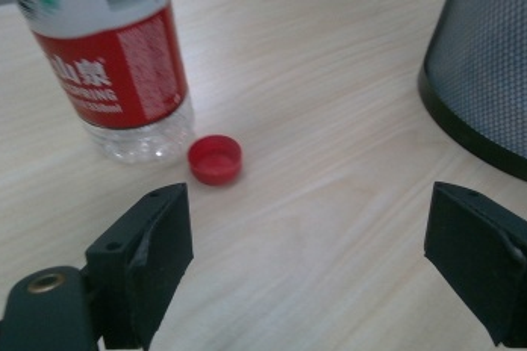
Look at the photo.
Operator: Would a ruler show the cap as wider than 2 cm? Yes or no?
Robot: yes
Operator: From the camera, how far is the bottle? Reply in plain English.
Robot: The bottle lies at roughly 13.8 cm from the camera.
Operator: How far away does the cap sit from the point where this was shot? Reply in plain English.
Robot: As far as I can tell, the cap is 21.1 cm from the camera.
